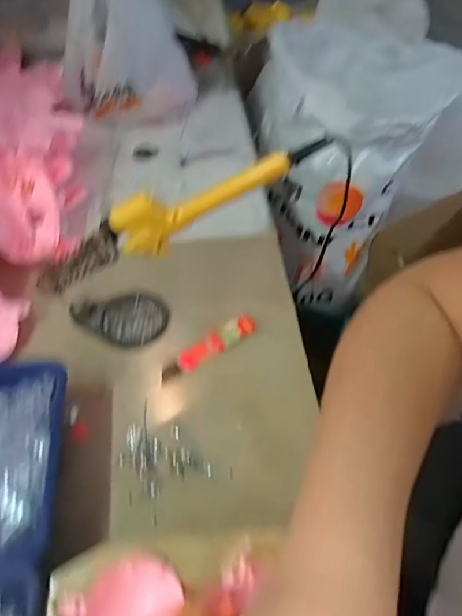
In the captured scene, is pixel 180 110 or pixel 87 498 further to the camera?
pixel 180 110

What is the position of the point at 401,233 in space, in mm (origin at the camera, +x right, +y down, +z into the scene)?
(353, -155, 887)

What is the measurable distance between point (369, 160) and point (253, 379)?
17.79 inches

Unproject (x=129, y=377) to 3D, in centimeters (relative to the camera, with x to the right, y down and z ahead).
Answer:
(-9.4, 6.4, 39.2)

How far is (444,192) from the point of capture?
3.430 ft

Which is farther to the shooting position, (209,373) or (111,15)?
(111,15)

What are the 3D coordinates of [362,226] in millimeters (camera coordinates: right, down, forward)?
(250, -154, 814)

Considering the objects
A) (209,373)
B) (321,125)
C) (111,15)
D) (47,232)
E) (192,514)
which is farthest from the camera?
(321,125)

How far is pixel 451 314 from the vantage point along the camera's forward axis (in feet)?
0.82

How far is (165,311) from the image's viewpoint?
43.6 cm

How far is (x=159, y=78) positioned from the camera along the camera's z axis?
2.152 feet

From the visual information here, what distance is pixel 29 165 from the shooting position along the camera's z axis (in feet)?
1.62

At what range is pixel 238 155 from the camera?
60.8cm

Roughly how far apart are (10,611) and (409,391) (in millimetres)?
263

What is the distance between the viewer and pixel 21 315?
41.3cm

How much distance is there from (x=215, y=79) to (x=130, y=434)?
2.249ft

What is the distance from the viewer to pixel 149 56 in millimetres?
636

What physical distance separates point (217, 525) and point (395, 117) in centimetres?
94.2

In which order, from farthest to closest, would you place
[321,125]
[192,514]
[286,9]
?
[286,9], [321,125], [192,514]

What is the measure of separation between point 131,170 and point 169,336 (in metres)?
0.31

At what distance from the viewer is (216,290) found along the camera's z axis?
446 millimetres

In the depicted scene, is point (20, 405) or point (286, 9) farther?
point (286, 9)

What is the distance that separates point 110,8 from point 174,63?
11.9cm
